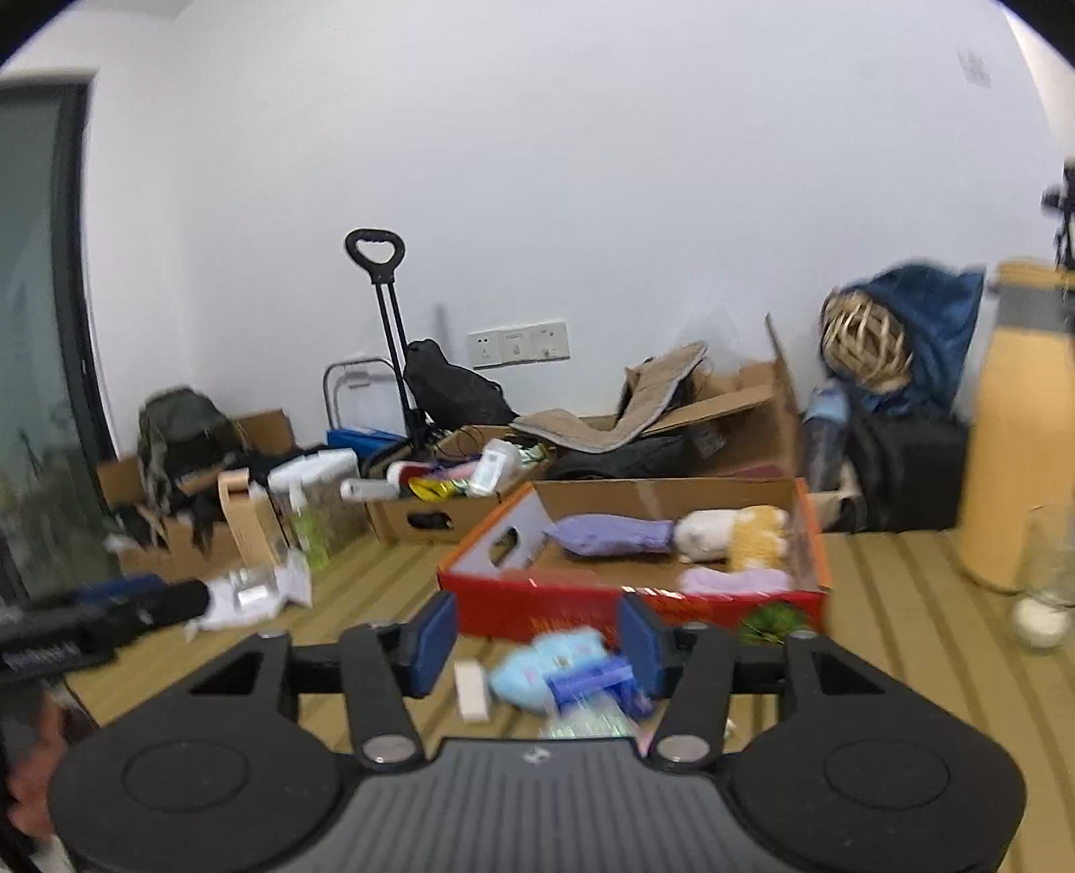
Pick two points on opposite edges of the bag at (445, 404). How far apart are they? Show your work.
True size ≈ 13.6 cm
Edges: (433, 423), (469, 370)
Apparent size = √((469 − 433)² + (423 − 370)²) = 64 px
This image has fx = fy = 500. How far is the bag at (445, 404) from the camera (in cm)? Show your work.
Distance from the camera = focal length × true size ÷ apparent size = 500 × 13.6 ÷ 64 = 106.2 cm
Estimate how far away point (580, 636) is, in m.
0.373
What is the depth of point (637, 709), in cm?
30.3
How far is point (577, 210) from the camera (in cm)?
98.9
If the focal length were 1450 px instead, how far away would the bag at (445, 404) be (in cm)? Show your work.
Distance from the camera = focal length × true size ÷ apparent size = 1450 × 13.6 ÷ 64 = 308.1 cm
